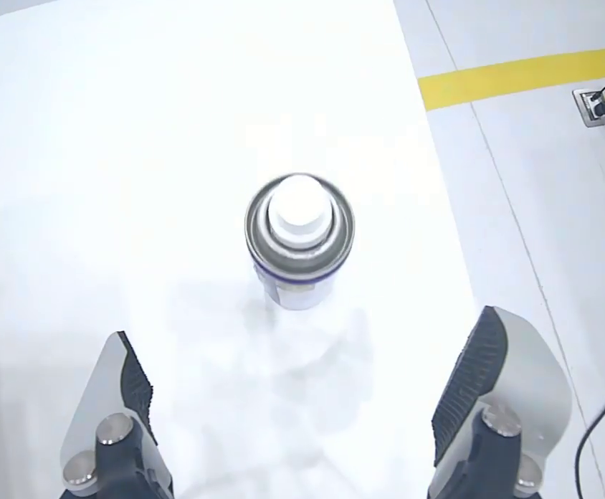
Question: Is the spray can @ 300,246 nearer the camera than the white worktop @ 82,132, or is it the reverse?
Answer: spray can

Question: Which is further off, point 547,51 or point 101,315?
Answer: point 547,51

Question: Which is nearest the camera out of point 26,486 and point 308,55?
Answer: point 26,486

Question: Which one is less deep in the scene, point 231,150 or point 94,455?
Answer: point 94,455

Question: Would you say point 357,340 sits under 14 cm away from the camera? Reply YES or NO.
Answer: NO

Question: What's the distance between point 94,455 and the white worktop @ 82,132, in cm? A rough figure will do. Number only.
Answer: 25

